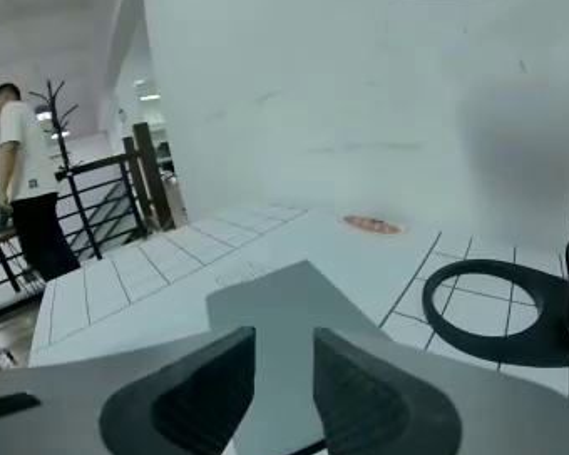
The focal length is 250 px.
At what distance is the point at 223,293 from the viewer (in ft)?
1.136

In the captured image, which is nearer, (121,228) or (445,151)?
(445,151)

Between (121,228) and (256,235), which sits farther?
(121,228)

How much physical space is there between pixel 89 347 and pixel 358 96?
59.6 cm

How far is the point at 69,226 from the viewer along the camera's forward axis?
205.2 centimetres

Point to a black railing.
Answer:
(107, 198)

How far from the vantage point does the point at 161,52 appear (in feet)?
3.594

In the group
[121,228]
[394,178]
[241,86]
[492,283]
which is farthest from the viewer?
[121,228]

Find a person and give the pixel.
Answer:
[22,181]

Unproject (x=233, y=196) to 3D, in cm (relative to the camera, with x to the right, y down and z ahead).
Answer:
(-19.6, -11.8, 94.7)

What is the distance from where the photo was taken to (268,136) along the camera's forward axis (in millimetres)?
675

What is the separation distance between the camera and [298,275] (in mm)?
366

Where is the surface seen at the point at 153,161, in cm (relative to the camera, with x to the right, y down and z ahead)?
(-143.4, -70.3, 249.1)

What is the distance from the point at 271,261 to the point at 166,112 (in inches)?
50.86

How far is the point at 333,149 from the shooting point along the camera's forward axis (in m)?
0.525

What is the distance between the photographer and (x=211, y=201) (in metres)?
1.129

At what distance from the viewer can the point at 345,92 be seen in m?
0.453

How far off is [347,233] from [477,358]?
307 millimetres

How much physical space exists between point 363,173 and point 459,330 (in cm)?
35.2
